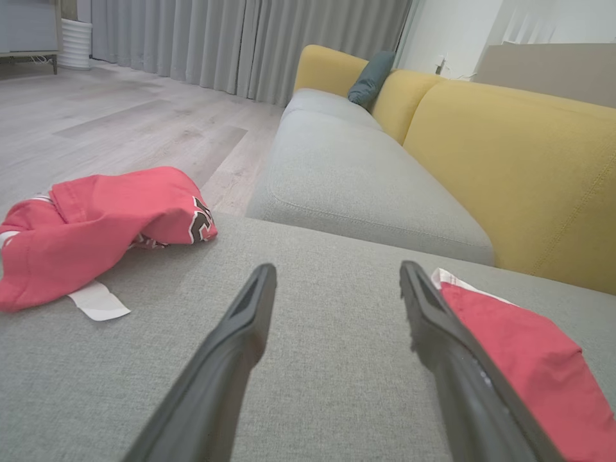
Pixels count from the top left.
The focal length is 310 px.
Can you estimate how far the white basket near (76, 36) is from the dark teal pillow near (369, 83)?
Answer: about 2412 millimetres
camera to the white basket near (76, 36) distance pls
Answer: about 2413 millimetres
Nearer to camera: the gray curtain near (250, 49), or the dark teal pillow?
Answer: the dark teal pillow
